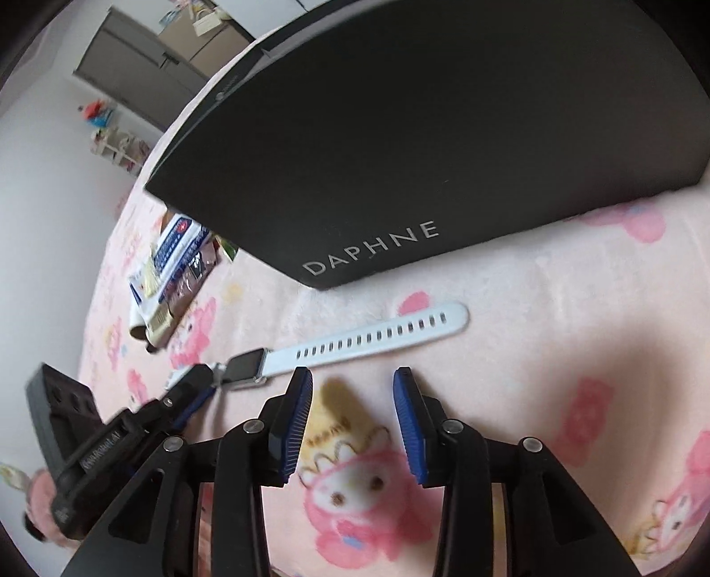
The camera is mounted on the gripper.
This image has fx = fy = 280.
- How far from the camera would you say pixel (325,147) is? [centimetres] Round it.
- It's about 8 centimeters away.
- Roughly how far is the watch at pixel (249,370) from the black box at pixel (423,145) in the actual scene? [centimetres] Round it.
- They're about 15 centimeters apart.
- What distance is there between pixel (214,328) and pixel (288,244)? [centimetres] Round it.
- Straight line: 12 centimeters.
